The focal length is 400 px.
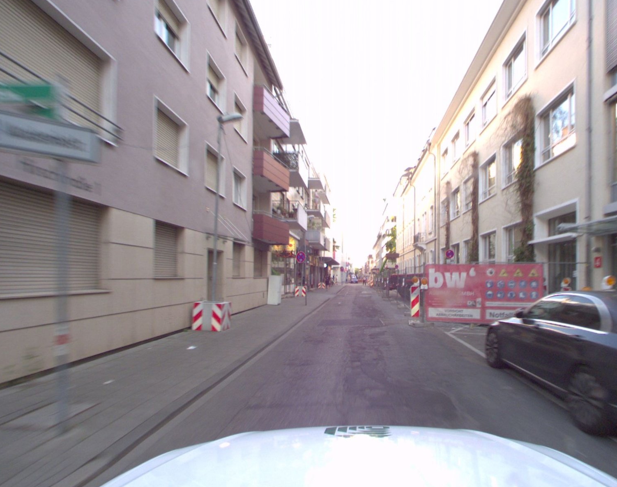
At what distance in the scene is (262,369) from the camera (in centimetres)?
700

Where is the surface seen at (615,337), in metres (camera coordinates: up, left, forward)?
(-0.89, -2.96, 3.48)

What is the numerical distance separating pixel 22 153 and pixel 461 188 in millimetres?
22015

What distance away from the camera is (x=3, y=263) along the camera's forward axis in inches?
234

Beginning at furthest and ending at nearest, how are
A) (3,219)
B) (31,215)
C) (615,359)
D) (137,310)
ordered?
(137,310) → (31,215) → (3,219) → (615,359)

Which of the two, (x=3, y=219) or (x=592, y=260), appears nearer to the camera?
(x=3, y=219)

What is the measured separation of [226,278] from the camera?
14463 mm

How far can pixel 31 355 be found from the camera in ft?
19.8

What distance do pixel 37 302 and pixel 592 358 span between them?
7.17m

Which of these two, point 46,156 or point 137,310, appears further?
point 137,310

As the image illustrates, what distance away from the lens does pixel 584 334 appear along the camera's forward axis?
390cm

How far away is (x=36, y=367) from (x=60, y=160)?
11.6ft

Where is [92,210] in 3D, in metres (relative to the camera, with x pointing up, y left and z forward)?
(0.56, 3.89, 7.84)

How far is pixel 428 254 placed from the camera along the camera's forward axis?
37.6 metres

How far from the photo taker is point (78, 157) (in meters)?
4.32

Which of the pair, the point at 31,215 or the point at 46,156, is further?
the point at 31,215

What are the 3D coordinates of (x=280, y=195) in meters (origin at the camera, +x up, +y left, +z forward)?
(2.88, 1.60, 25.39)

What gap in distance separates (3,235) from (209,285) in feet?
27.5

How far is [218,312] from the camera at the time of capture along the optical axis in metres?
11.2

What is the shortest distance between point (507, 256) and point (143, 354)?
16.4 m

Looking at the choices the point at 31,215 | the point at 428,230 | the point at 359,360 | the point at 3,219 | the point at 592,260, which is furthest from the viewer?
the point at 428,230

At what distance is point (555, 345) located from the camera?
4310mm

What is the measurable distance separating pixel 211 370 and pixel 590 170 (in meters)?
11.8
